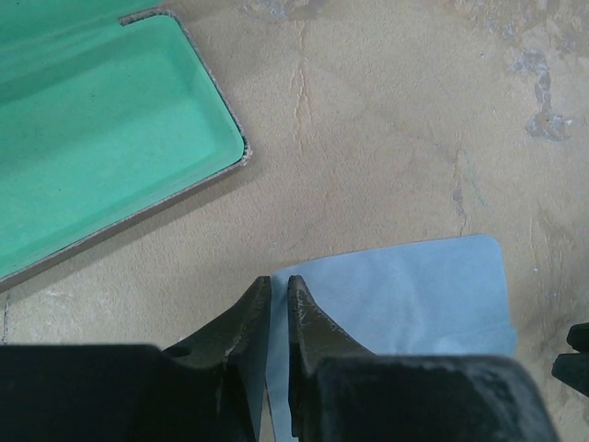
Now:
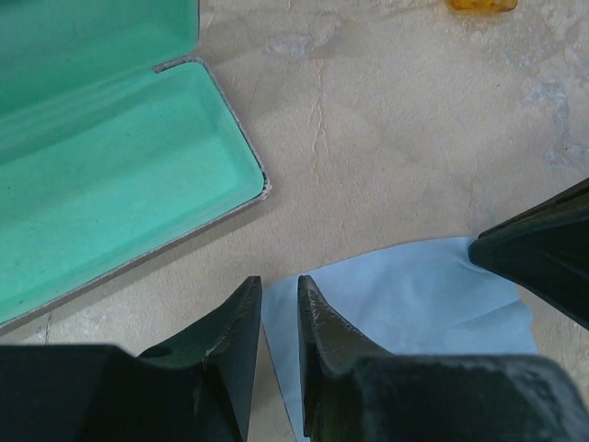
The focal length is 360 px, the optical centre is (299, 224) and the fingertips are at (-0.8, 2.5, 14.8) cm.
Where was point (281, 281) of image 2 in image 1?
[263, 253]
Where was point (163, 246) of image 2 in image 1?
[135, 215]
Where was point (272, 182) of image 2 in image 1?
[253, 148]
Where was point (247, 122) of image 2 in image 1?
[224, 85]
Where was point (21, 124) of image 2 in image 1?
out of view
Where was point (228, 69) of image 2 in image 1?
[203, 27]
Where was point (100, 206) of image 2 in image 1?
[63, 174]
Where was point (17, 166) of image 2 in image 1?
out of view
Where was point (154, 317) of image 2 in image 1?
[127, 293]
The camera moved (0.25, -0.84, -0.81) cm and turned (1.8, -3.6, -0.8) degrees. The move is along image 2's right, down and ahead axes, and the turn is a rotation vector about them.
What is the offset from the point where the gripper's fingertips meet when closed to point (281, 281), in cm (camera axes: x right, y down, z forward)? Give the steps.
Match in image 1: (263, 253)
Lens distortion: small
Corrected for the turn = (263, 253) rotated by (-1.8, 3.6, 0.8) degrees = (285, 264)
Shift in y = 264 - 281 = -17 px
Pixels from centre = 264 - 224 = 40 px
Depth = (focal length * move down - pixels from centre * move ahead) / shift = (360 * (-0.84) - 40 * (-0.81)) / (-17) = (-302.4 - (-32.4)) / (-17) = -270 / (-17) = 15.9 cm
Right of the camera = (x - centre x) * depth / focal length = (281 - 299) * 15.9 / 360 = -0.8 cm
Down from the camera = (y - centre y) * depth / focal length = (281 - 224) * 15.9 / 360 = 2.5 cm
Offset = (right, down, depth) - fingertips = (-0.8, 2.5, 15.9) - (-0.8, 2.5, 14.8) = (0.0, 0.0, 1.1) cm
Between the fingers? maybe
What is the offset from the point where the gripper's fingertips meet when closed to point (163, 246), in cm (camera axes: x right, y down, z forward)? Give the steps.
Match in image 1: (135, 215)
Lens distortion: small
Corrected for the turn = (135, 215) rotated by (-1.8, 3.6, 0.8) degrees = (162, 224)
Shift in y = 224 - 246 = -22 px
Pixels from centre = 224 - 224 = 0 px
Depth = (focal length * move down - pixels from centre * move ahead) / shift = (360 * (-0.84) - 0 * (-0.81)) / (-22) = (-302.4 - 0) / (-22) = -302.4 / (-22) = 13.7 cm
Right of the camera = (x - centre x) * depth / focal length = (163 - 299) * 13.7 / 360 = -5.2 cm
Down from the camera = (y - centre y) * depth / focal length = (246 - 224) * 13.7 / 360 = 0.8 cm
Offset = (right, down, depth) - fingertips = (-5.2, 0.8, 13.7) - (-0.8, 2.5, 14.8) = (-4.4, -1.7, -1.1) cm
Between the fingers? no
